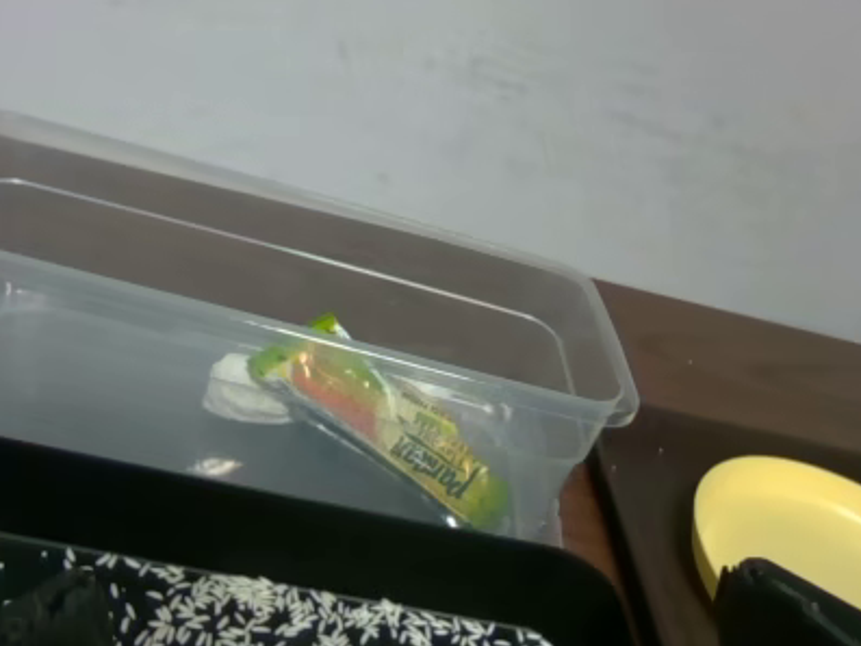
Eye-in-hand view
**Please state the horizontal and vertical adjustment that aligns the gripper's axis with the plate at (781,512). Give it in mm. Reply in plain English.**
To center the plate at (781,512) on the tool axis, the gripper moves 216 millimeters to the right and 189 millimeters down.

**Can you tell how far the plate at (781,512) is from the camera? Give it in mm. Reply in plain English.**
The range from the camera to the plate at (781,512) is 404 millimeters.

